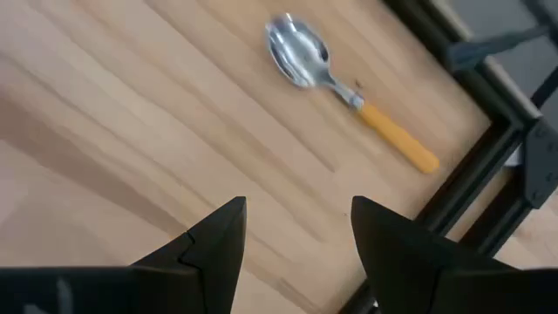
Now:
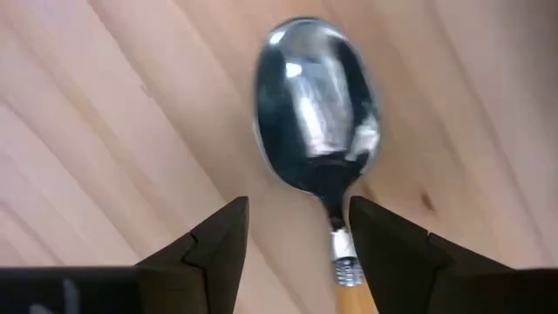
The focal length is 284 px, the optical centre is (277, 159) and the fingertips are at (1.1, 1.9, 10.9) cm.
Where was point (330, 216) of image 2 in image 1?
[330, 87]
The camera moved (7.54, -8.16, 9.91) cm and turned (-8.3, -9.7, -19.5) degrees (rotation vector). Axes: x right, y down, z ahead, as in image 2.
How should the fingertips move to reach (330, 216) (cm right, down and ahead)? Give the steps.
Same point in image 1: (330, 87)
Lens distortion: small
With the camera's turn undone = (330, 87) rotated by (8.3, 9.7, 19.5) degrees = (416, 70)
Disparity in y = 70 - 216 = -146 px
Pixels from centre = 70 - 159 = -89 px
Depth = (focal length * move down - pixels from centre * move ahead) / disparity = (284 * (-8.16) - (-89) * 9.91) / (-146) = (-2317.44 - (-881.99)) / (-146) = -1435.45 / (-146) = 9.8 cm
Right of the camera = (x - centre x) * depth / focal length = (330 - 277) * 9.8 / 284 = 1.8 cm
Down from the camera = (y - centre y) * depth / focal length = (216 - 159) * 9.8 / 284 = 2.0 cm
From the fingertips = (right, down, depth) - fingertips = (1.8, 2.0, 9.8) - (1.1, 1.9, 10.9) = (0.7, 0.1, -1.1) cm
Would closing now pinch that exact spot? yes
